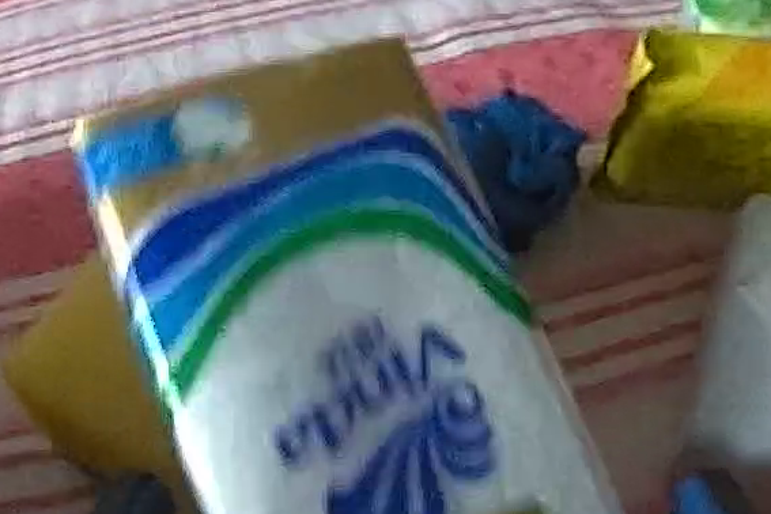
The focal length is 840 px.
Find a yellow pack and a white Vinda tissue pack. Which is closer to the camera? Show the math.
Yellow pack: at (71, 392), depth ≈ 12.4 cm
White Vinda tissue pack: at (404, 426), depth ≈ 9.7 cm
Comparison: 9.7 < 12.4
Closer: white Vinda tissue pack
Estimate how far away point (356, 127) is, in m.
0.11
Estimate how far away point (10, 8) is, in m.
0.28
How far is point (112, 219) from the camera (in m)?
0.10
